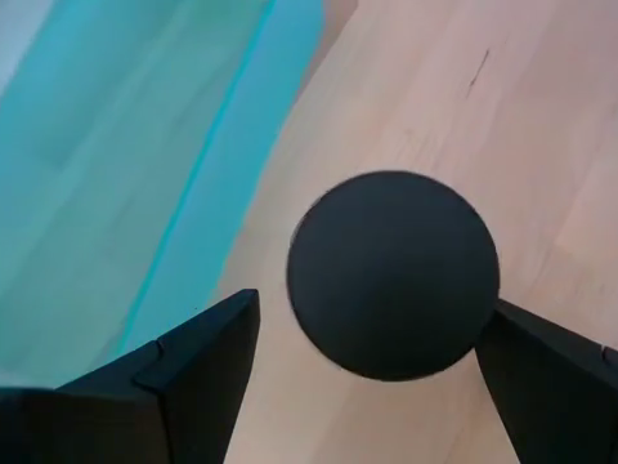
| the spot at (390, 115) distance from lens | 20 cm |
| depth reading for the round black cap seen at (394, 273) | 8 cm |
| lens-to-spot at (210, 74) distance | 22 cm |
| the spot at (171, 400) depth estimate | 6 cm |
